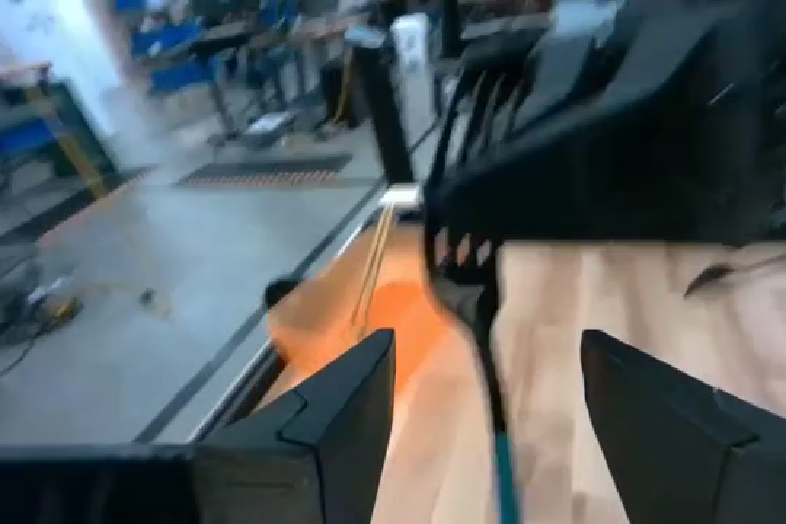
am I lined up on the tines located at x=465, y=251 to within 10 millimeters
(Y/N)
N
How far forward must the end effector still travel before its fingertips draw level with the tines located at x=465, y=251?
Estimated 12 millimeters.
